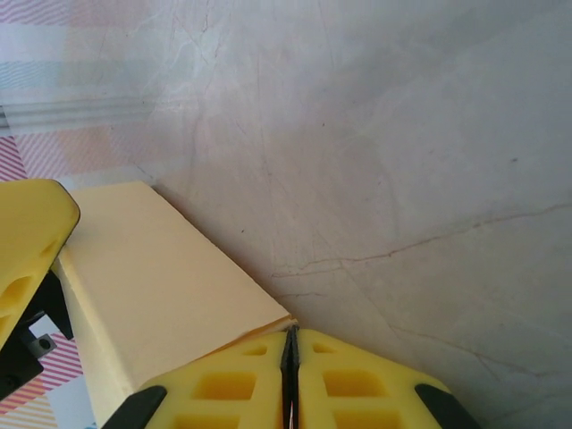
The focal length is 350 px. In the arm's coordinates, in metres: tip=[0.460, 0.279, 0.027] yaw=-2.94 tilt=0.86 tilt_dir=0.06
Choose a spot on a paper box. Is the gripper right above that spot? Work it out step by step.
Paper box: at (162, 278)
Spot straight below the gripper: (313, 332)
Gap right in the picture ≈ -0.039 m
Gap up in the picture ≈ 0.011 m
Picture right, in the arm's axes = (cos(yaw), sin(yaw)) = (cos(-2.94), sin(-2.94)) = (-0.980, -0.200)
Picture up, in the arm's axes = (-sin(yaw), cos(yaw)) = (0.200, -0.980)
Move = gap right × picture right + gap up × picture up = -0.039 × (-0.980, -0.200) + 0.011 × (0.200, -0.980) = (0.040, -0.003) m
Target = tip + move = (0.460, 0.279) + (0.040, -0.003) = (0.500, 0.276) m
Distance to move = √(0.040² + (-0.003)²) = 0.040 m
Lined up (within 0.02 m)? 0.040 ≥ 0.02, so no
